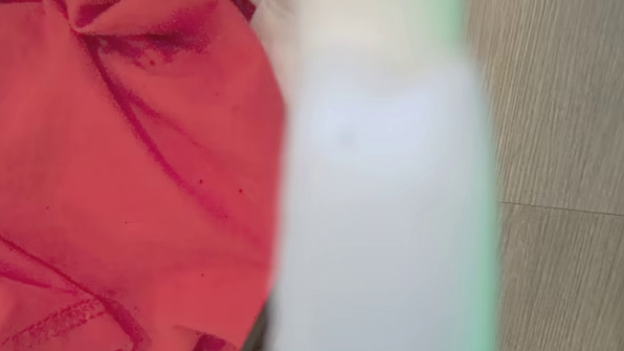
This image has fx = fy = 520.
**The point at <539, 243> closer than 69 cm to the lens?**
Yep

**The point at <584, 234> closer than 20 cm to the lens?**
Nope

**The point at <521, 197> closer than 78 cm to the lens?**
Yep

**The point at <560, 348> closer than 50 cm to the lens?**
Yep

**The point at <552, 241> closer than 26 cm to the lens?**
Nope

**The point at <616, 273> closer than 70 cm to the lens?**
Yep

